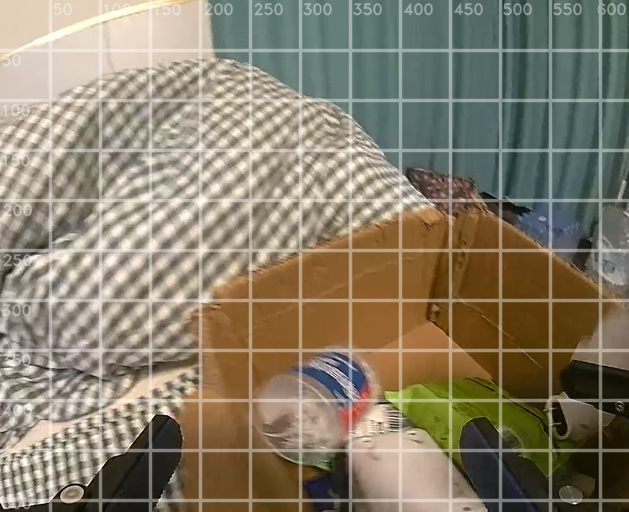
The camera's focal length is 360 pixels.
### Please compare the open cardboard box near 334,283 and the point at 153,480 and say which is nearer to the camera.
point at 153,480

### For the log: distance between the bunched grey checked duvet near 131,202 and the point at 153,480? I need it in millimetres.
295

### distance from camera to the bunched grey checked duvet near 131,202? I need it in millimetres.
317

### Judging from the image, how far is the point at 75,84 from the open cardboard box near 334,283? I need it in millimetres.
1086

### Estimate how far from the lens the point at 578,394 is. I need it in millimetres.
118

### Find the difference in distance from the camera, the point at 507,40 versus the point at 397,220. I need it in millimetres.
1257

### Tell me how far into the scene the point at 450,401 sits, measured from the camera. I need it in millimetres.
225

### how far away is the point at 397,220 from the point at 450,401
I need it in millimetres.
152

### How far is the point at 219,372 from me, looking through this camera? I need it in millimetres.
188

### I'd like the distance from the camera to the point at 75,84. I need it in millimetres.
828

